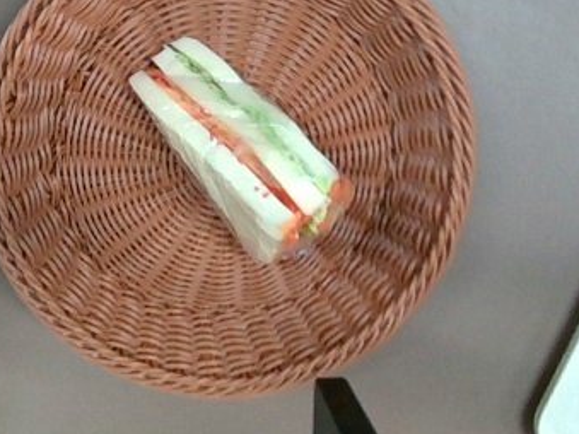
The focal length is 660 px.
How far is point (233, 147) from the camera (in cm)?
34.3
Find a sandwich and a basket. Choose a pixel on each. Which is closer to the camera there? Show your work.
Sandwich: at (277, 190), depth ≈ 32.3 cm
Basket: at (110, 241), depth ≈ 43.6 cm
Comparison: 32.3 < 43.6
Answer: sandwich
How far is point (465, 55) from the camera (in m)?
0.430
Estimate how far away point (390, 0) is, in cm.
37.3
